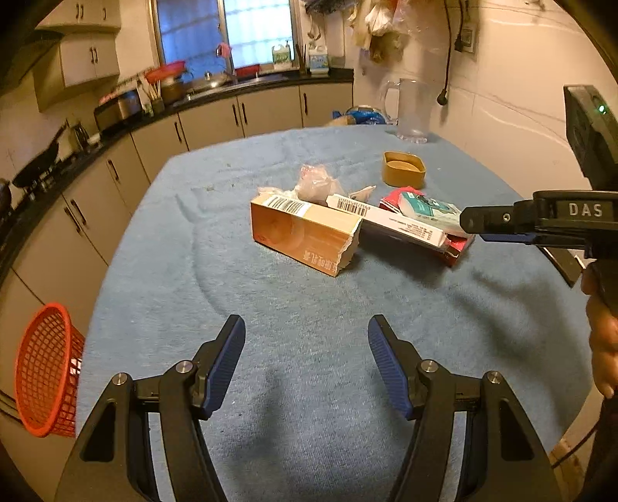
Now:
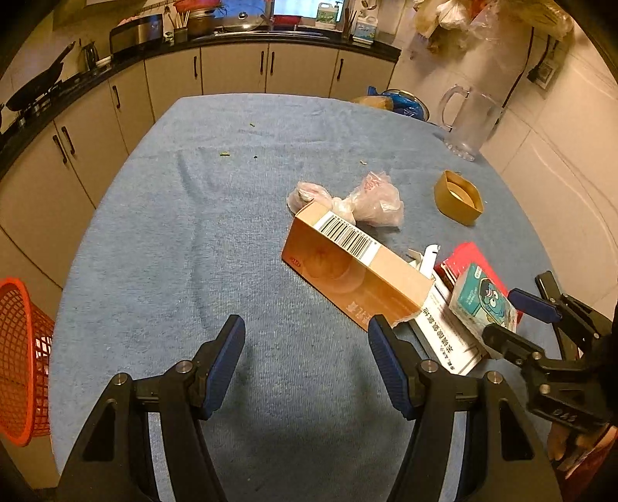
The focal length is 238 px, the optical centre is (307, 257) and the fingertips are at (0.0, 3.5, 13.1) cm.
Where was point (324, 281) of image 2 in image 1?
[282, 243]
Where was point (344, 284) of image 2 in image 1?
[295, 239]
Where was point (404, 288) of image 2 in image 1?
[335, 225]
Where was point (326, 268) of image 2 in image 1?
[280, 232]
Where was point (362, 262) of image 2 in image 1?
[298, 215]
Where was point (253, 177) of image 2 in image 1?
[233, 197]
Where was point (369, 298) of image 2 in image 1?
[314, 242]
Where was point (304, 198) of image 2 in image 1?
[260, 194]
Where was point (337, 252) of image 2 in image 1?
[282, 216]
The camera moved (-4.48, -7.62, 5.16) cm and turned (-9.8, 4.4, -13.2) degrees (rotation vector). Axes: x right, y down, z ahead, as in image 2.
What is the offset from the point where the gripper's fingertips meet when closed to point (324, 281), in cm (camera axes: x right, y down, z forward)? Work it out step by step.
In image 1: (282, 243)
Lens distortion: small
Corrected for the turn = (282, 243) rotated by (9.8, -4.4, 13.2) degrees = (271, 194)
Shift in y = 194 − 281 = -87 px
Pixels from centre = 194 − 257 = -63 px
Depth = (focal length × move down − pixels from centre × move ahead) / shift = (238 × (-7.62) − (-63) × 5.16) / (-87) = (-1813.56 − (-325.08)) / (-87) = -1488.48 / (-87) = 17.1 cm
Right of the camera = (x − centre x) × depth / focal length = (324 − 307) × 17.1 / 238 = 1.2 cm
Down from the camera = (y − centre y) × depth / focal length = (281 − 257) × 17.1 / 238 = 1.7 cm
From the fingertips = (right, down, depth) − fingertips = (1.2, 1.7, 17.1) − (0.0, 3.5, 13.1) = (1.2, -1.8, 4.0) cm
If I closed now, would that point be between the fingertips? no
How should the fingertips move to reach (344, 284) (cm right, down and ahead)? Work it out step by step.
In image 1: (295, 239)
Lens distortion: small
Corrected for the turn = (295, 239) rotated by (9.8, -4.4, 13.2) degrees = (285, 193)
Shift in y = 193 − 284 = -91 px
Pixels from centre = 193 − 257 = -64 px
Depth = (focal length × move down − pixels from centre × move ahead) / shift = (238 × (-7.62) − (-64) × 5.16) / (-91) = (-1813.56 − (-330.24)) / (-91) = -1483.32 / (-91) = 16.3 cm
Right of the camera = (x − centre x) × depth / focal length = (344 − 307) × 16.3 / 238 = 2.5 cm
Down from the camera = (y − centre y) × depth / focal length = (284 − 257) × 16.3 / 238 = 1.8 cm
From the fingertips = (right, down, depth) − fingertips = (2.5, 1.8, 16.3) − (0.0, 3.5, 13.1) = (2.5, -1.7, 3.2) cm
If I closed now, would that point be between the fingertips? no
